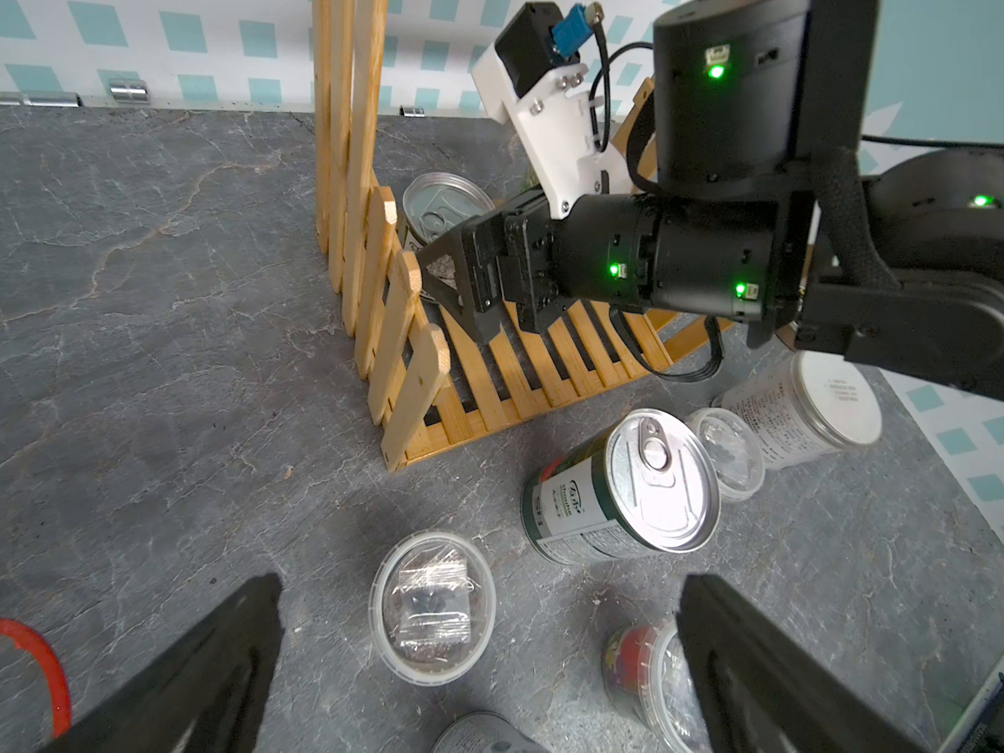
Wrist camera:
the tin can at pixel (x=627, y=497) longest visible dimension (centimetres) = 12.9
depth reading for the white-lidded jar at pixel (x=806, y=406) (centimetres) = 33.7
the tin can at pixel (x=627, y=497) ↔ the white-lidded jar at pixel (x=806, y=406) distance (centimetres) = 21.9
